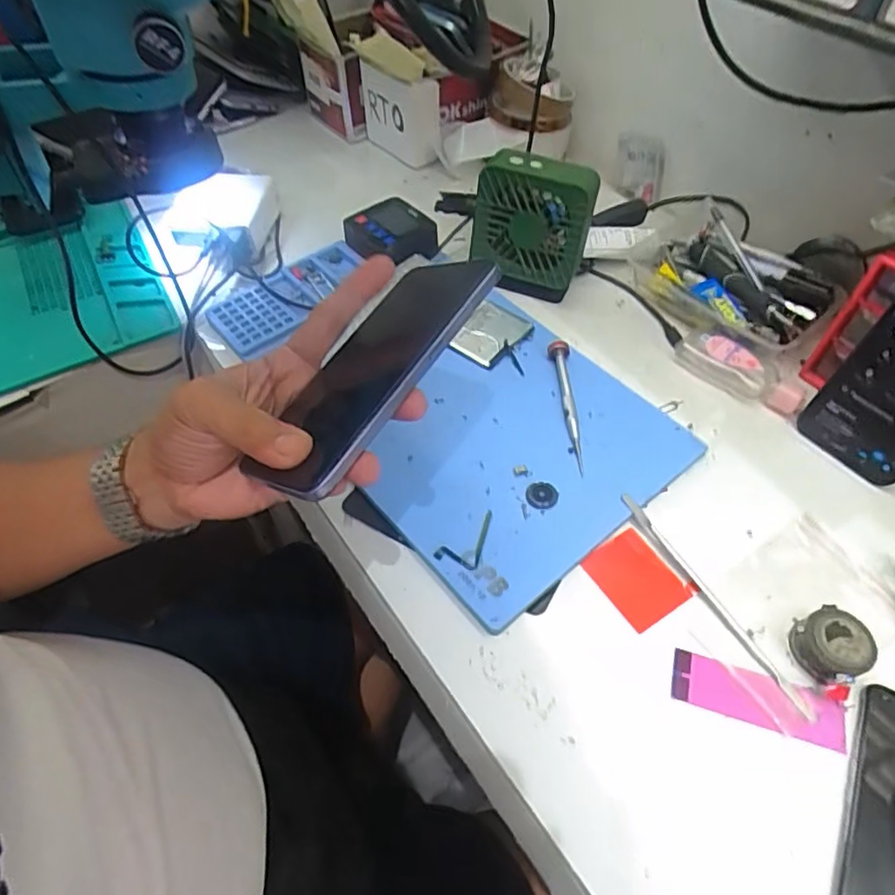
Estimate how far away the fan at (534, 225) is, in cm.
53.2
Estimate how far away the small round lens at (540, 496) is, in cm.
42.4
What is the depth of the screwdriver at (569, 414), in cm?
47.2
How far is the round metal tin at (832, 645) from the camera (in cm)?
35.9
